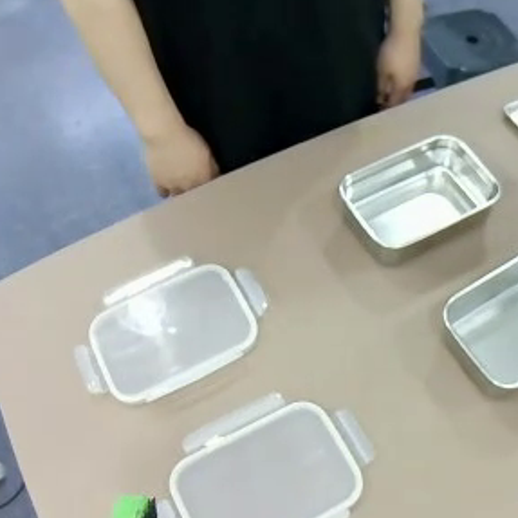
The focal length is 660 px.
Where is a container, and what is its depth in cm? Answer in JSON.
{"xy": [177, 323], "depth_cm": 76.0}
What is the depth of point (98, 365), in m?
0.73
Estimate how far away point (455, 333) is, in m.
0.70
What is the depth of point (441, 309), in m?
0.78
